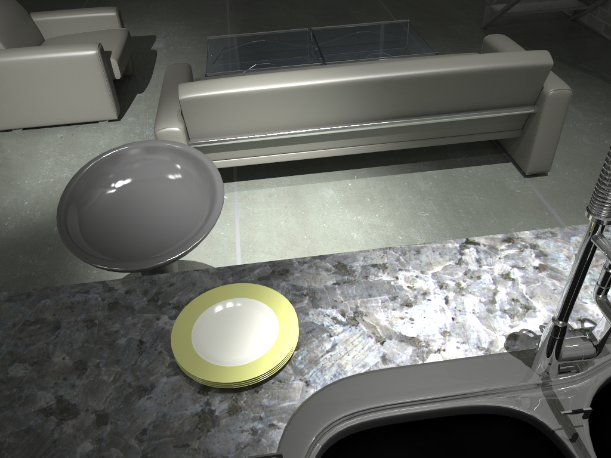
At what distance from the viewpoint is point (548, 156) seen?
287 centimetres

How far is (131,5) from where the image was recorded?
5921mm

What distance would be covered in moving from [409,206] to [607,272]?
2.19 m

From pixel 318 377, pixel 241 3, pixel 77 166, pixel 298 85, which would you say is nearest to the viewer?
pixel 318 377

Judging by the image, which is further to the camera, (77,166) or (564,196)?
(77,166)

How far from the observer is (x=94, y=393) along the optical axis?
33.4 inches

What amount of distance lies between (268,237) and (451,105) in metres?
1.15

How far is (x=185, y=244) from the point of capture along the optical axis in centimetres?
137

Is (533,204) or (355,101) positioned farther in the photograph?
(533,204)

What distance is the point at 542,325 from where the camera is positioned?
3.01 ft

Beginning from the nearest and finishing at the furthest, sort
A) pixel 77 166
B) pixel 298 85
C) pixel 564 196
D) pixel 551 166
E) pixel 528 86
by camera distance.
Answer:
pixel 298 85
pixel 528 86
pixel 564 196
pixel 551 166
pixel 77 166

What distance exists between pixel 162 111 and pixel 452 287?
2008 millimetres

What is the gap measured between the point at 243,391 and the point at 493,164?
2632 millimetres

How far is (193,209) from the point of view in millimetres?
1513

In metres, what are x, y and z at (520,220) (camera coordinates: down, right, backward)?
(-0.04, 1.09, -2.68)

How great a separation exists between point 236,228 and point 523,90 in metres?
1.61

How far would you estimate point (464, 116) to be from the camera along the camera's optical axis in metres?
2.71

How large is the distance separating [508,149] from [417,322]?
248 centimetres

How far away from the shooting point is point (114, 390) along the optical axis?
2.79ft

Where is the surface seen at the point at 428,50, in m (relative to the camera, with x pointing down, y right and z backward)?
(-1.29, 0.88, -3.82)

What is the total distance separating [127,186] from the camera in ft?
5.18

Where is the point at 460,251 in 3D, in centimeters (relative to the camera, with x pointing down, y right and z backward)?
(5, 31, -107)

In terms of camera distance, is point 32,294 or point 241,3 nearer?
point 32,294
